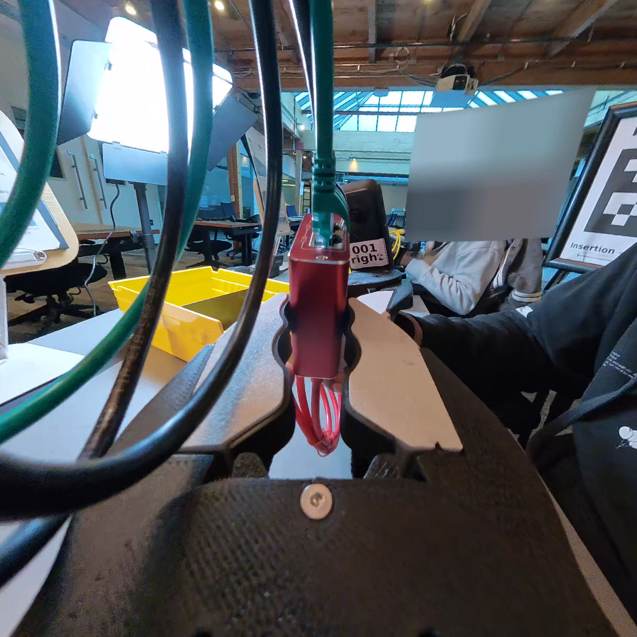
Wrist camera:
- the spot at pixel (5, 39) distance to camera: 329 cm
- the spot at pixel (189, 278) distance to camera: 59 cm
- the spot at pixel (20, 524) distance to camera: 21 cm
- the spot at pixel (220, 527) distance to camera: 5 cm
